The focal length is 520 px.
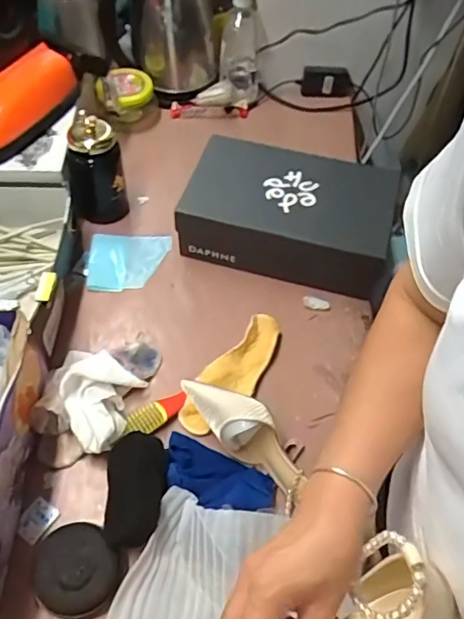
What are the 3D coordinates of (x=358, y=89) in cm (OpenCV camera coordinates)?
(24.6, -42.6, 106.5)

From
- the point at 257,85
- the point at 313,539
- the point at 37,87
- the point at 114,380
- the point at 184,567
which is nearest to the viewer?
the point at 313,539

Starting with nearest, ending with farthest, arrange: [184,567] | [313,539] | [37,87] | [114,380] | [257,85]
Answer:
[313,539]
[184,567]
[114,380]
[37,87]
[257,85]

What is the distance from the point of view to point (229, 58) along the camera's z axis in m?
1.016

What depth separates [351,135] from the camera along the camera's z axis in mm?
1071

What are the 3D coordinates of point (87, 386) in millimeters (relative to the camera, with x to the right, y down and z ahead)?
(-177, 95, 626)

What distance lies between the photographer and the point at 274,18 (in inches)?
38.63

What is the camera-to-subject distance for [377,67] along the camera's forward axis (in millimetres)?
1003

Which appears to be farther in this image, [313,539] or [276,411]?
[276,411]

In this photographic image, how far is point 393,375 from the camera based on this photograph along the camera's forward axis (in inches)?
16.50

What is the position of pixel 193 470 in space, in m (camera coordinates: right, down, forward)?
(-0.046, 0.190, 0.596)

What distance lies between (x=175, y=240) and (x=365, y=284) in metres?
0.285

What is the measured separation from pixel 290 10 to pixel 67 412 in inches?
32.13

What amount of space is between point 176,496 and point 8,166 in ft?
1.684

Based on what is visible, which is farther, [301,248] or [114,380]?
[301,248]

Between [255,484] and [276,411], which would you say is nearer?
[255,484]

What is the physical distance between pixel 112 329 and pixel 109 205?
0.214 m

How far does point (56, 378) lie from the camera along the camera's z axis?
654mm

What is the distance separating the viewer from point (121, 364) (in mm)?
668

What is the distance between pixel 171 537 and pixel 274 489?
129 millimetres

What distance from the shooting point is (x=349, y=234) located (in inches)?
28.59

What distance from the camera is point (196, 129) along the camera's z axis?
101.5cm

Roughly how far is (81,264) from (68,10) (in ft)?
1.493
